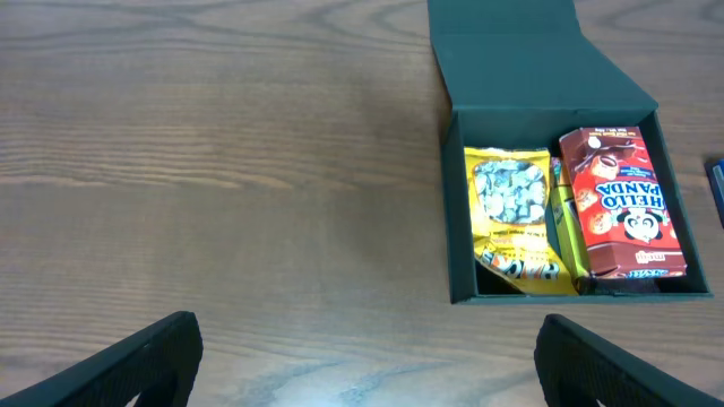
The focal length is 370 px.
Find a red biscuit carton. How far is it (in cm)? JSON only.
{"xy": [629, 236], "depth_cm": 31.2}
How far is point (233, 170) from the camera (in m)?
0.428
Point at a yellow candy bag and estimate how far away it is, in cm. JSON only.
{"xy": [509, 174], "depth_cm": 38.2}
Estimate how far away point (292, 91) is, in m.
0.461
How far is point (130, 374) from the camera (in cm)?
6.9
